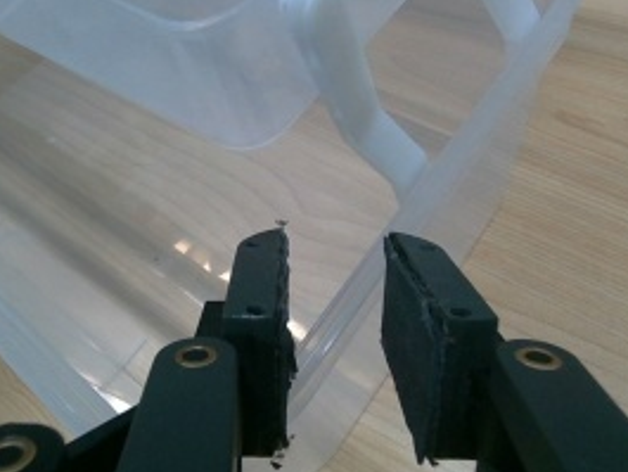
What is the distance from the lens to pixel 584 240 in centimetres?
21.5

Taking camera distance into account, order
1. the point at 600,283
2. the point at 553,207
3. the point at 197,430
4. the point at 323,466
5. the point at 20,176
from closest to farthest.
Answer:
1. the point at 197,430
2. the point at 323,466
3. the point at 600,283
4. the point at 553,207
5. the point at 20,176

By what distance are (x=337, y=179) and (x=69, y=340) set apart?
0.473 feet

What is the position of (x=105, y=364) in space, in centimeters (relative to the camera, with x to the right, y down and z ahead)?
(-9.0, 5.5, 21.7)

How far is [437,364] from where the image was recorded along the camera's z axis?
75 millimetres

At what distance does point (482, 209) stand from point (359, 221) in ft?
0.174

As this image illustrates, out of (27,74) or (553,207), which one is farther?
(27,74)

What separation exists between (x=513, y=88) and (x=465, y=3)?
0.192m

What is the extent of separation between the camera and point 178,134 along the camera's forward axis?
0.284 meters

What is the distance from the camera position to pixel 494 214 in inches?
8.98

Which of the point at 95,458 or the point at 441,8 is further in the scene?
the point at 441,8

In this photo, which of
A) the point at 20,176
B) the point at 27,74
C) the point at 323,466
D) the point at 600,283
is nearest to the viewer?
the point at 323,466

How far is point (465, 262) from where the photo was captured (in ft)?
0.717

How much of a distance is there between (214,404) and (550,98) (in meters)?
0.250

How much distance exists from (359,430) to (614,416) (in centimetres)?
14.0

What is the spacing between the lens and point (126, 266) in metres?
0.242

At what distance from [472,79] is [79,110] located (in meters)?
0.229

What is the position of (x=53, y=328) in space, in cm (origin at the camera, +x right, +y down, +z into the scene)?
(-12.0, 4.3, 23.1)

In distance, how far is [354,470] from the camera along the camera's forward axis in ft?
0.597

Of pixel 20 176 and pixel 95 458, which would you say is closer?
pixel 95 458

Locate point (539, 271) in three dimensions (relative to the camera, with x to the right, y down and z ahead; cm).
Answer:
(9.0, 1.4, 21.1)

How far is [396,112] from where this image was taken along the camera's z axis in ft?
0.876

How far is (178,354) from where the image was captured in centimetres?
7.0
